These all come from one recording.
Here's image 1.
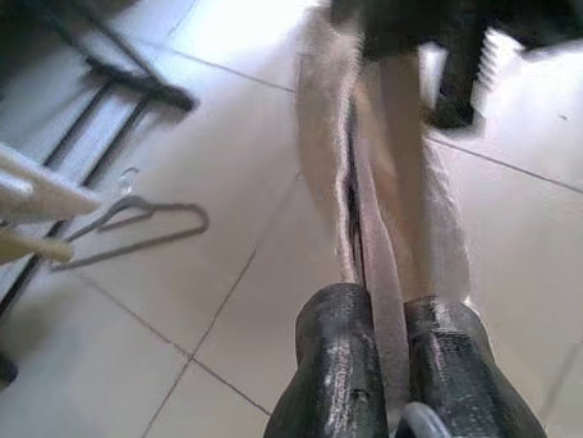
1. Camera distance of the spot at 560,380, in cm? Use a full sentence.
Relative to the camera, the spot at 560,380 sits at a depth of 72.4 cm.
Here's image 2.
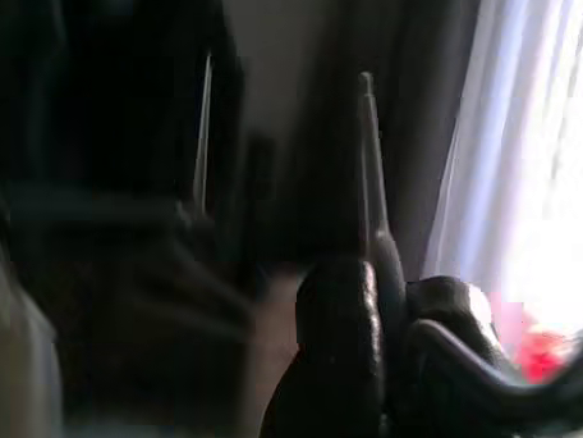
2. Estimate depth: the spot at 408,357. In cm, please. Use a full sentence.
The z-distance from the camera to the spot at 408,357 is 7.6 cm.
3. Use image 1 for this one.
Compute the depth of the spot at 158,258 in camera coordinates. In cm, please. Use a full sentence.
In camera coordinates, the spot at 158,258 has a depth of 106.3 cm.
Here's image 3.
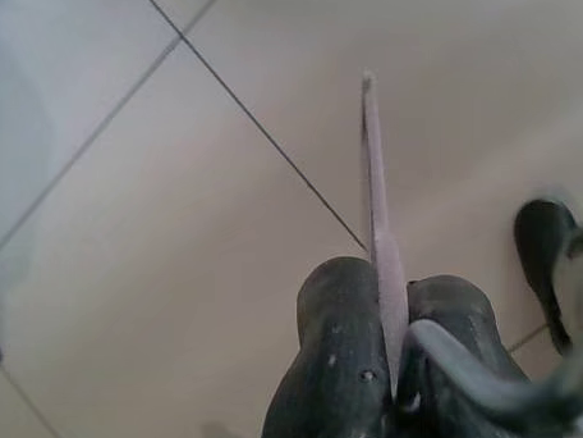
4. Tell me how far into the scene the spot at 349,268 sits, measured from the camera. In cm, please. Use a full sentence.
The spot at 349,268 is at a depth of 9.0 cm.
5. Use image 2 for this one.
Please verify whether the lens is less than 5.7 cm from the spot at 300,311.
No
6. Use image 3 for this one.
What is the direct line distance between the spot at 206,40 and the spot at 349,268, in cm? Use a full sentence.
Measured in 3D, the distance from the spot at 206,40 to the spot at 349,268 is 60.4 cm.
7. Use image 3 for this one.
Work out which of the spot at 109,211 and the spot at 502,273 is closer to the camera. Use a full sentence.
Between the spot at 502,273 and the spot at 109,211, the nearer to the camera turns out to be the spot at 502,273.
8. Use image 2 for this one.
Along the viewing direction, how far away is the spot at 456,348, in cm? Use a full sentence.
The spot at 456,348 is at a depth of 6.9 cm.
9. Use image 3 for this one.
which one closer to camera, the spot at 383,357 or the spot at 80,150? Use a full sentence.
Between the spot at 383,357 and the spot at 80,150, the one more in the foreground is the spot at 383,357.
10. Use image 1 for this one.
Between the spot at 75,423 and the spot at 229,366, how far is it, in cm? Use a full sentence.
A straight line from the spot at 229,366 to the spot at 75,423 would be 33.0 cm long.
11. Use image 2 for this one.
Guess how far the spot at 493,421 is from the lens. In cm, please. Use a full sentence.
The spot at 493,421 lies at roughly 6.4 cm from the camera.
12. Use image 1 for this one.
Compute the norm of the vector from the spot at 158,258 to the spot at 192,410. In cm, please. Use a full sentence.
The real-world distance between the spot at 158,258 and the spot at 192,410 is approximately 30.9 cm.
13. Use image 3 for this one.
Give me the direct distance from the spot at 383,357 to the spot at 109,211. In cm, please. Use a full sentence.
A straight line from the spot at 383,357 to the spot at 109,211 would be 69.4 cm long.
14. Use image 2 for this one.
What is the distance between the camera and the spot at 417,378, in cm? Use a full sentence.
The distance from the camera to the spot at 417,378 is 7.3 cm.
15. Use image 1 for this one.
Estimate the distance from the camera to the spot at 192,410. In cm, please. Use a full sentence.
Along the camera's viewing axis, the spot at 192,410 is 92.0 cm out.
